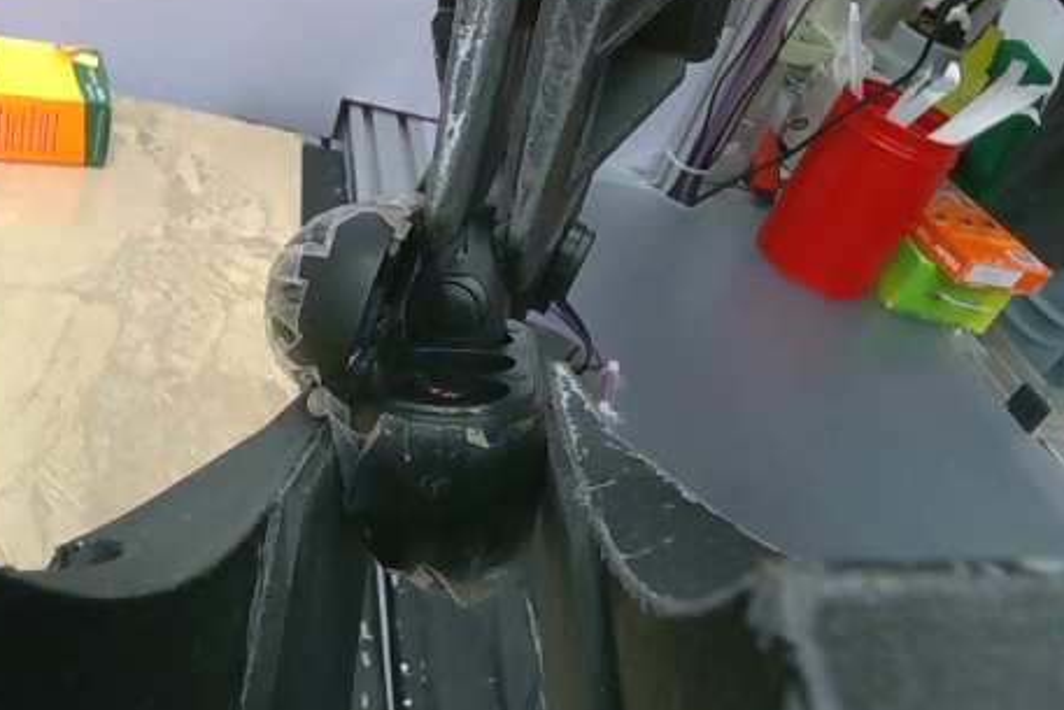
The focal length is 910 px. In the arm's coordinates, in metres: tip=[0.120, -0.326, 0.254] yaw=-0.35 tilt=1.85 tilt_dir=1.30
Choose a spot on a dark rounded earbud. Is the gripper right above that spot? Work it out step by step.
Dark rounded earbud: pixel (457, 287)
Spot straight below the gripper: (453, 382)
Error right in the image ≈ -0.006 m
Error up in the image ≈ -0.005 m (measured in the arm's xy plane; from this camera angle, the point appears above the landing spot)
Image right, in the arm's axes = (cos(yaw), sin(yaw)) = (cos(-0.35), sin(-0.35)) = (0.939, -0.343)
Image up, in the arm's axes = (-sin(yaw), cos(yaw)) = (0.343, 0.939)
Move = error right × image right + error up × image up = -0.006 × (0.939, -0.343) + (-0.005) × (0.343, 0.939) = (-0.007, -0.003) m
Goal = tip + move = (0.120, -0.326) + (-0.007, -0.003) = (0.113, -0.329) m
Length of the move = √((-0.007)² + (-0.003)²) = 0.008 m
Lined up (within 0.02 m)? 0.008 < 0.02, so yes
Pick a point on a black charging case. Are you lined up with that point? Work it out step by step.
Black charging case: pixel (431, 483)
Spot straight below the gripper: (453, 382)
Error right in the image ≈ -0.008 m
Error up in the image ≈ -0.043 m
Image right, in the arm's axes = (cos(yaw), sin(yaw)) = (cos(-0.35), sin(-0.35)) = (0.939, -0.343)
Image up, in the arm's axes = (-sin(yaw), cos(yaw)) = (0.343, 0.939)
Move = error right × image right + error up × image up = -0.008 × (0.939, -0.343) + (-0.043) × (0.343, 0.939) = (-0.022, -0.038) m
Goal = tip + move = (0.120, -0.326) + (-0.022, -0.038) = (0.098, -0.364) m
Length of the move = √((-0.022)² + (-0.038)²) = 0.044 m
Lined up (within 0.02 m)? 0.044 ≥ 0.02, so no
